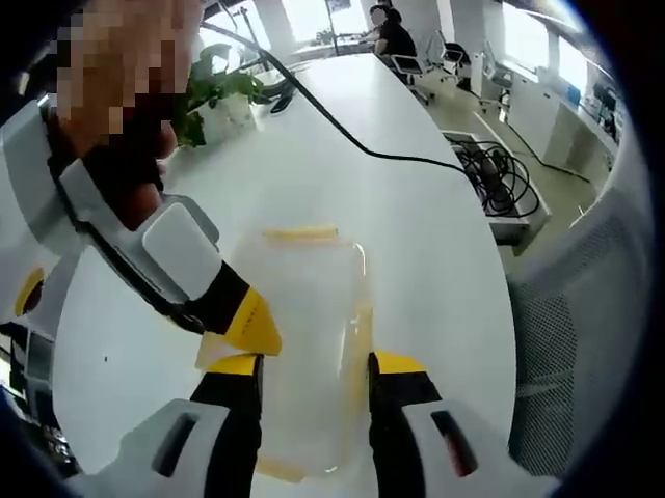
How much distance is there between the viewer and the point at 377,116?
407mm

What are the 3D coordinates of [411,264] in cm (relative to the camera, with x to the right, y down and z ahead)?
(9.0, 1.3, 22.1)

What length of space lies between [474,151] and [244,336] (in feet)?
2.015

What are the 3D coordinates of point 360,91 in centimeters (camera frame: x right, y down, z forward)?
(9.9, -47.6, 52.2)

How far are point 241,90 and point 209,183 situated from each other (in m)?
0.261

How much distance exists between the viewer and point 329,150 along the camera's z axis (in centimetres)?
36.1

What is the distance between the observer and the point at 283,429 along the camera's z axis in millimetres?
156

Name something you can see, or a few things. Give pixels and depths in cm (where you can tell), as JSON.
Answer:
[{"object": "potted plant", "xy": [213, 99], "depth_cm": 38.9}, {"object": "clear plastic container", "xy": [302, 342]}, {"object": "white table", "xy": [425, 249], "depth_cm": 22.6}, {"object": "grey mesh chair", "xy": [582, 312]}, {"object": "yellow latch", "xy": [298, 233], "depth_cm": 27.1}, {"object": "black cable", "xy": [393, 157]}]

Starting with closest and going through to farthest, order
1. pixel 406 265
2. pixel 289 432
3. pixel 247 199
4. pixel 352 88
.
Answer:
pixel 289 432
pixel 406 265
pixel 247 199
pixel 352 88

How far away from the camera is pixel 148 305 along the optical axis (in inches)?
10.46

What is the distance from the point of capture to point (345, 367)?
0.181m

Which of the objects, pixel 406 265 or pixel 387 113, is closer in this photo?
pixel 406 265

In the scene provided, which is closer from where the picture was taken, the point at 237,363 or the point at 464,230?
the point at 237,363

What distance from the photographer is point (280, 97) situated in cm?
56.5

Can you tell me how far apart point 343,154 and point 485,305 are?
310 millimetres

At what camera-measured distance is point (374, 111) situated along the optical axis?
42.5 centimetres

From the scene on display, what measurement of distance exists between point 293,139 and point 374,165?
20.0 centimetres

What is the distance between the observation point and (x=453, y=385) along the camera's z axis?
14.8 centimetres
